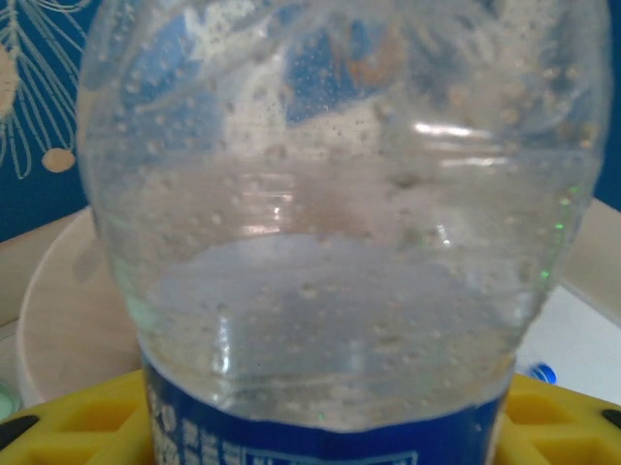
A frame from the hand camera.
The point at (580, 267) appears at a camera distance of 650 mm.
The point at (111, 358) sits 342 mm from the camera.
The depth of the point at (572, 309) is 601 mm.
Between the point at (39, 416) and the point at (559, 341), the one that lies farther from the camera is the point at (559, 341).
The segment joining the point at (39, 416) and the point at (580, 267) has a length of 777 mm.
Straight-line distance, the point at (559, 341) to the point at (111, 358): 599 mm.
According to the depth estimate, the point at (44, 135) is 465 mm from the camera.
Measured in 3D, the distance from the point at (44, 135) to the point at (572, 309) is 796 mm.
